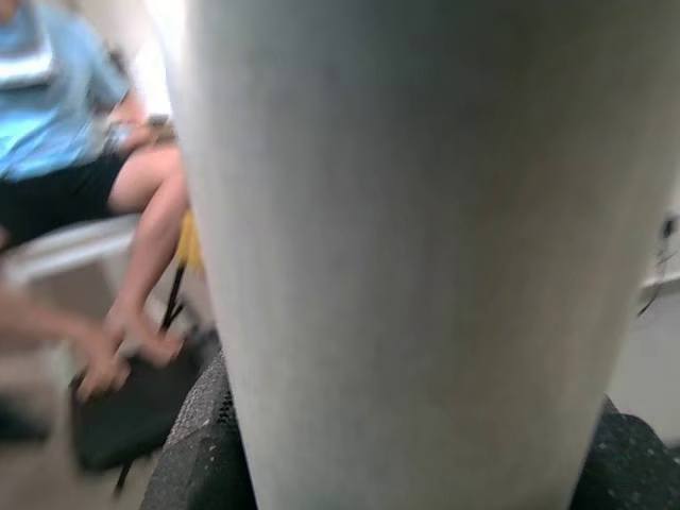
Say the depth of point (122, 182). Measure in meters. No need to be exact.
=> About 0.94 meters.
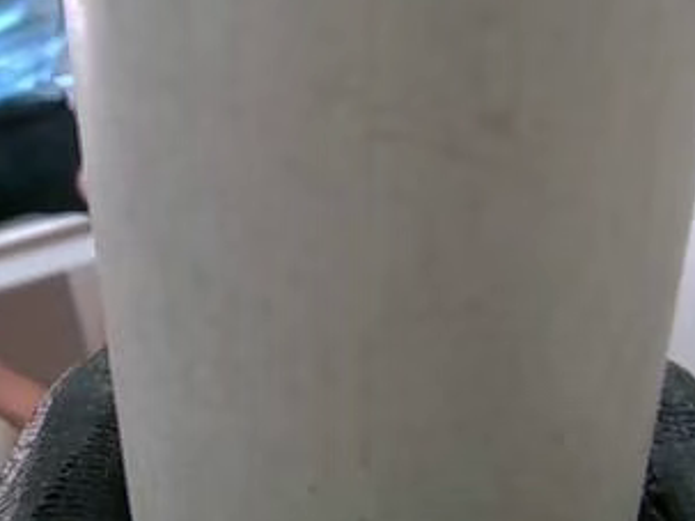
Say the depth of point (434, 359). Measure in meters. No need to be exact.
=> About 0.05 meters.
